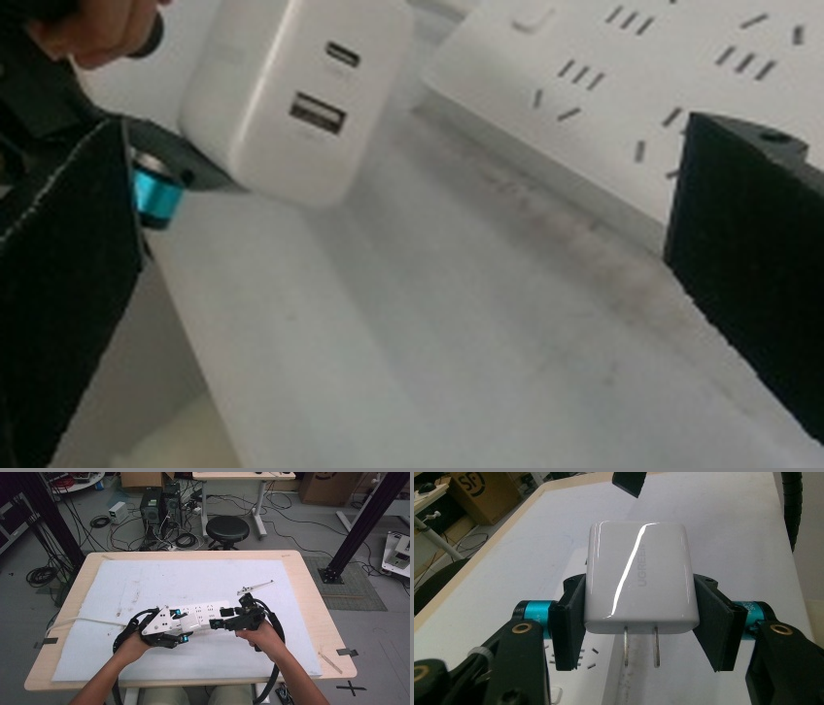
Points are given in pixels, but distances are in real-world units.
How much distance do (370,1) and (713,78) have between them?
4.86 inches

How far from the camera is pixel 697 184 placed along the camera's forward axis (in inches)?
4.21

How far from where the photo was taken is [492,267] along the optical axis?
0.254m

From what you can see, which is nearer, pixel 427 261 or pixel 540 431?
pixel 540 431

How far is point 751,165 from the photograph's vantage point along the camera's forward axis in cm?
9.4

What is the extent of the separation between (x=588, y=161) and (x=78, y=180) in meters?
0.167

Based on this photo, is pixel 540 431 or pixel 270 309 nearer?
pixel 540 431

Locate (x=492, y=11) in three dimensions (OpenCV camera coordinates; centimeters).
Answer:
(3.1, -8.7, 27.0)

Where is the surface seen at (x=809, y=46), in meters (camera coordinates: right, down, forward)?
(0.113, -0.054, 0.206)

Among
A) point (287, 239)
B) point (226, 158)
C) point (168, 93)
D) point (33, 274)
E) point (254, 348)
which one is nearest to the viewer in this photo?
point (33, 274)

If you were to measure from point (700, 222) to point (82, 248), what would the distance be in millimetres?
88

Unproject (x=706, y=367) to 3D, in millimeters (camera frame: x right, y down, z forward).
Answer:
(83, 37, 209)

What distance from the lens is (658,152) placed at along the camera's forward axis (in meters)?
0.213

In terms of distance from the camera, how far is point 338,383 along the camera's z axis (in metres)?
0.260

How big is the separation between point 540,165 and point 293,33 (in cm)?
12.6

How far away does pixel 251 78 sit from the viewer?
0.141 m

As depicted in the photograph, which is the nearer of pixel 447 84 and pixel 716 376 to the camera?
pixel 716 376

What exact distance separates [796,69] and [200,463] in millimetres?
364

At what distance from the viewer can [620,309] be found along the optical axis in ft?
0.745

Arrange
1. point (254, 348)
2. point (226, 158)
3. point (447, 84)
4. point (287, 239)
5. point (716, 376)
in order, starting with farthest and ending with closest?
1. point (287, 239)
2. point (254, 348)
3. point (447, 84)
4. point (716, 376)
5. point (226, 158)

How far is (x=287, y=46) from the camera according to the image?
13.7 cm

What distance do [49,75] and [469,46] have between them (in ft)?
0.508

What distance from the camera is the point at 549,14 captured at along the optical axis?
0.838 ft
